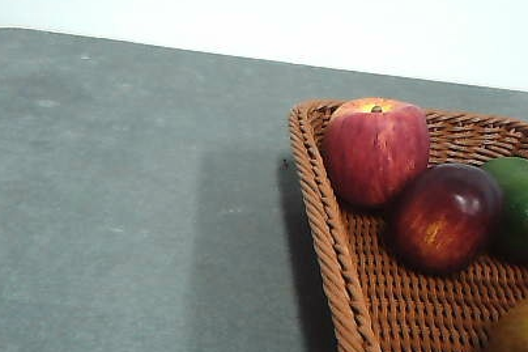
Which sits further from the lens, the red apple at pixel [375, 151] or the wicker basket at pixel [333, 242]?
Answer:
the red apple
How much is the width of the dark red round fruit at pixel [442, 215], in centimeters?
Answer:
approx. 6.9 centimeters
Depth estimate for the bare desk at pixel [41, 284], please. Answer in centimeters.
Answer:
approx. 32.3 centimeters
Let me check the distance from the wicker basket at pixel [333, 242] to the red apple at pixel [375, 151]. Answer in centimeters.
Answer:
approx. 11.5 centimeters
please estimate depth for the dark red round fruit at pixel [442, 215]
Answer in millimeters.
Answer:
approx. 329 millimeters
